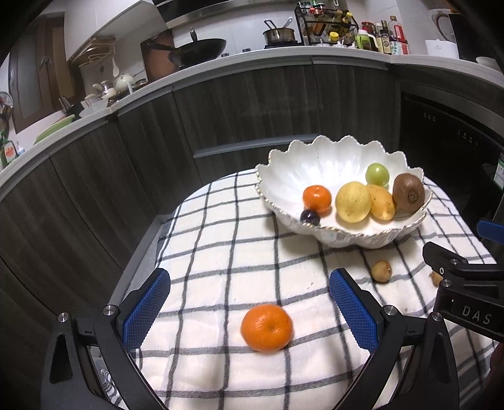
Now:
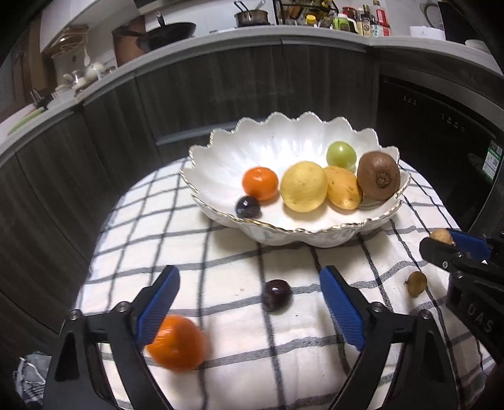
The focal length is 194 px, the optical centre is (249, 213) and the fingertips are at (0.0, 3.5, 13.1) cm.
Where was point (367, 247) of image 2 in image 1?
[400, 249]
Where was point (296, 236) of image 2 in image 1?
[356, 239]
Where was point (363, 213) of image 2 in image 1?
[397, 222]
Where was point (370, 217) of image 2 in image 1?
[405, 225]
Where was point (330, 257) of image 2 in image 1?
[374, 256]
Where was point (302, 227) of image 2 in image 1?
[361, 232]
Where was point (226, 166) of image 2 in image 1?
[283, 183]
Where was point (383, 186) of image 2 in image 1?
[412, 202]
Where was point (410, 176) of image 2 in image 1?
[432, 191]
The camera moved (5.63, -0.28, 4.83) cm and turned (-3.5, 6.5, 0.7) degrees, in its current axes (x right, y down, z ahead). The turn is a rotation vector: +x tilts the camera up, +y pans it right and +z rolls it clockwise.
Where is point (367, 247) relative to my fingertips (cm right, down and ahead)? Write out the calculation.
In image 1: (400, 249)
Lens distortion: too large to triangulate
Depth by eye ≈ 18.2 cm
Right of the camera ≈ 12.8 cm
Down from the camera ≈ 3.7 cm
From the fingertips = (right, down, depth) − fingertips = (12.8, 3.7, 18.2) − (0.0, 3.5, 13.1) = (12.8, 0.2, 5.1) cm
Between the fingers? no
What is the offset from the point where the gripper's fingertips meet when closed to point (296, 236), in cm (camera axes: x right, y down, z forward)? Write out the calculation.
In image 1: (356, 239)
Lens distortion: too large to triangulate
Depth by eye ≈ 14.7 cm
Right of the camera = (x − centre x) × depth ÷ focal length = (296 − 249) × 14.7 ÷ 194 = 3.6 cm
Down from the camera = (y − centre y) × depth ÷ focal length = (236 − 213) × 14.7 ÷ 194 = 1.7 cm
From the fingertips = (right, down, depth) − fingertips = (3.6, 1.7, 14.7) − (0.0, 3.5, 13.1) = (3.6, -1.8, 1.6) cm
Between the fingers? no
